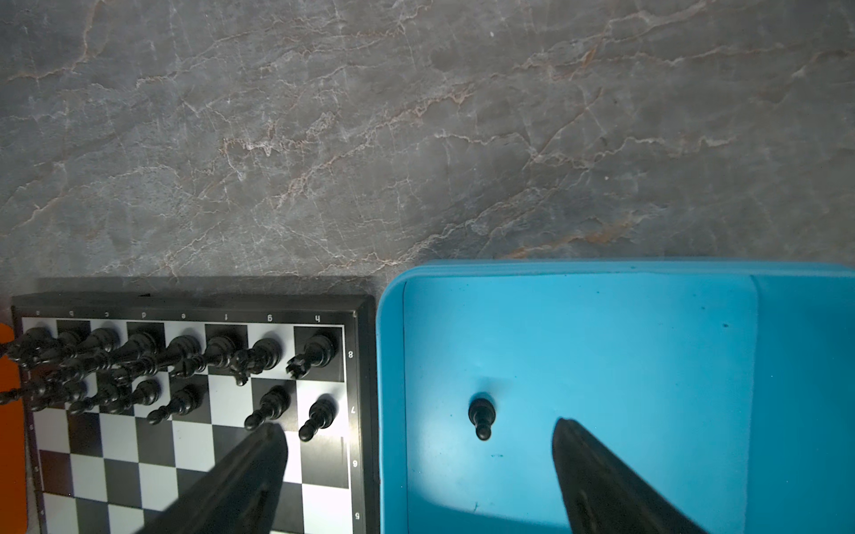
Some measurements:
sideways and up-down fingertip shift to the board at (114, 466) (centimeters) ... left: 21.5, then down: 12.9
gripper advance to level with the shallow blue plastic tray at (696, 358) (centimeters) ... 5.5
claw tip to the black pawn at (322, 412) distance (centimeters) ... 10.0
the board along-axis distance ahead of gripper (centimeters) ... 7.1
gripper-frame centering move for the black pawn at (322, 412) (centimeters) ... left: 5.3, then down: 6.2
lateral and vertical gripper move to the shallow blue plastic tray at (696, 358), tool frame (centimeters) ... right: 14.6, then down: 2.3
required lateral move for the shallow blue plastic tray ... right
